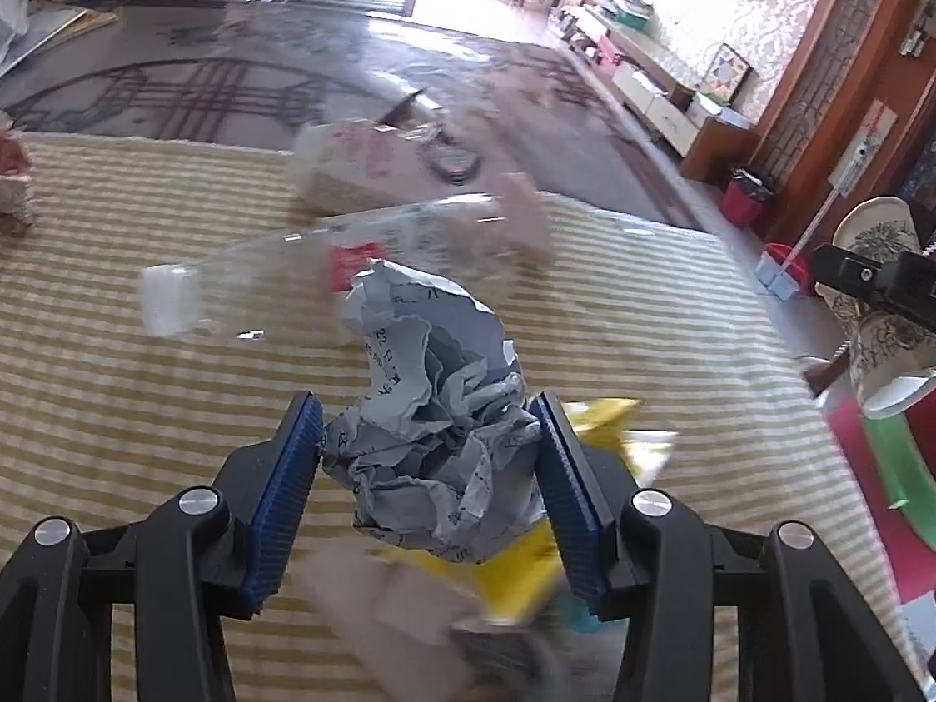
Looking from the bottom of the picture upward, is the paper wad seen later than the bottle at <326, 269>?
No.
The bottle at <326, 269> would fall on which page of a book spread, right or left, if the image is printed mirrored?
Right.
If the bottle at <326, 269> and the paper wad were lined up directly in front of the lens without changing how far each is from it, which would be at least partly hidden, the paper wad or the bottle at <326, 269>?
The bottle.
